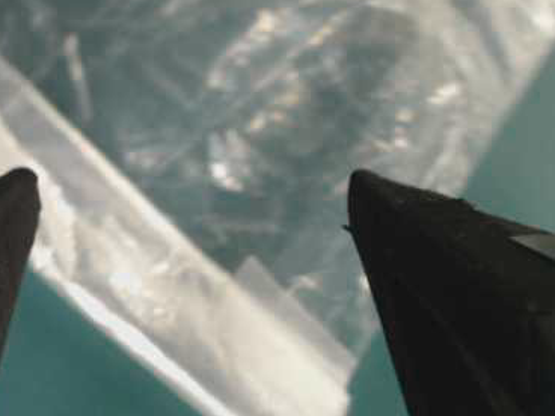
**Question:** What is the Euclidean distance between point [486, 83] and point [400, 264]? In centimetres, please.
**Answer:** about 20.1 cm

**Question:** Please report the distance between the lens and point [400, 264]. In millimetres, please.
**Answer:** about 129 mm

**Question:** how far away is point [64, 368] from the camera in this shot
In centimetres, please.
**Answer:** about 23.9 cm

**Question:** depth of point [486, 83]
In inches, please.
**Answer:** about 12.5 in

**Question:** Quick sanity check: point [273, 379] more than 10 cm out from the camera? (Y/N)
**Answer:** Y

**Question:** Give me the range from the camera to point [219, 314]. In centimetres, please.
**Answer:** about 25.6 cm

